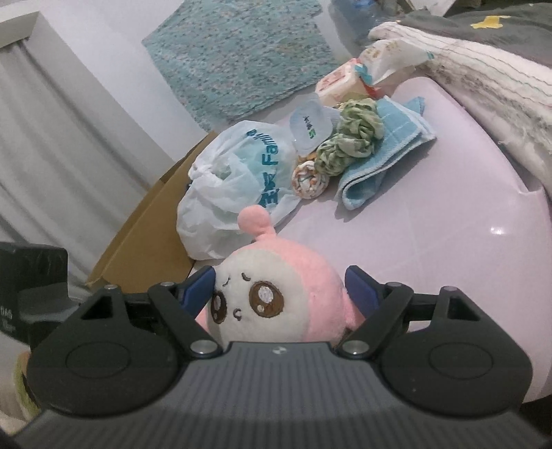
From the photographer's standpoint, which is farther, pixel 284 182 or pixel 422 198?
pixel 284 182

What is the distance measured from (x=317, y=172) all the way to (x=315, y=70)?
5.764 ft

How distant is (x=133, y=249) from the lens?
1.139ft

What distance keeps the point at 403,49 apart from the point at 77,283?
5.965ft

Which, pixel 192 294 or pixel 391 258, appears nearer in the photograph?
pixel 192 294

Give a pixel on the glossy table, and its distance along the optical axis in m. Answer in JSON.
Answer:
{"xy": [497, 230], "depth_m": 0.140}

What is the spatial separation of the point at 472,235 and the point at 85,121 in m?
2.358

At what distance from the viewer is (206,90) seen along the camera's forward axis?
6.379 feet

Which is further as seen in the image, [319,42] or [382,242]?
[319,42]

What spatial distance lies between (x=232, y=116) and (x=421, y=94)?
6.440ft

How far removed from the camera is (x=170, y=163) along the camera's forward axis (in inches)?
70.99

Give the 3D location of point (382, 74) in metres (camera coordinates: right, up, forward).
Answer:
(0.152, 0.210, 0.325)

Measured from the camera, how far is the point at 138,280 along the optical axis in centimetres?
34.1

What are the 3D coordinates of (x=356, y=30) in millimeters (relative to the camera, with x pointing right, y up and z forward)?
(493, 1190, 1309)

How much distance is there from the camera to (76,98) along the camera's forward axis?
4.810 feet

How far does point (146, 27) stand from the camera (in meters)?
1.647

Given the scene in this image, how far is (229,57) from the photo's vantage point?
174.4 centimetres

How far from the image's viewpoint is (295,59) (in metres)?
1.681
